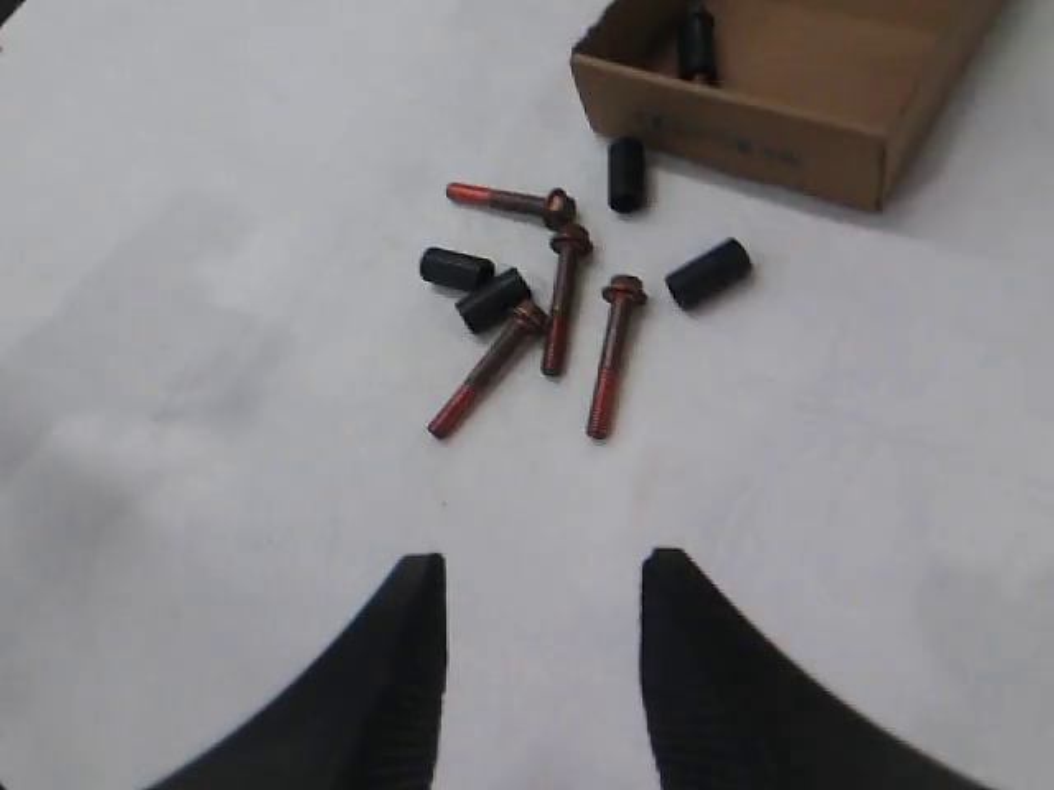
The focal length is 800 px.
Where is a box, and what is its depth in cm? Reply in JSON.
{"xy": [774, 122], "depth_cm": 33.9}
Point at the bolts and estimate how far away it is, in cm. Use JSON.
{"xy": [611, 354], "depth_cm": 34.9}
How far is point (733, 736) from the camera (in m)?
0.071
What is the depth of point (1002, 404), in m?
0.305
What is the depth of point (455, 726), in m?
0.302
